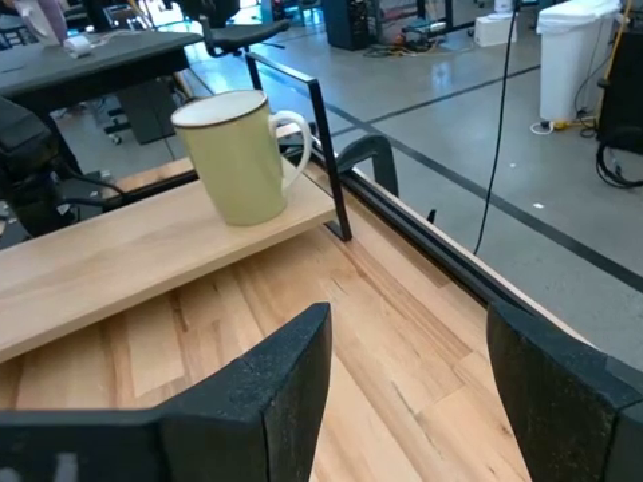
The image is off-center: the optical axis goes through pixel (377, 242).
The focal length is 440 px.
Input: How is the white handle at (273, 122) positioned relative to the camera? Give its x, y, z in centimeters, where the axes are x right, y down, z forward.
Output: -9.8, -12.0, 43.1
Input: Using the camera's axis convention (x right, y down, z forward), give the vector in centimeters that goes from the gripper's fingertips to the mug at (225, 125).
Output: -14.2, -12.4, 27.8
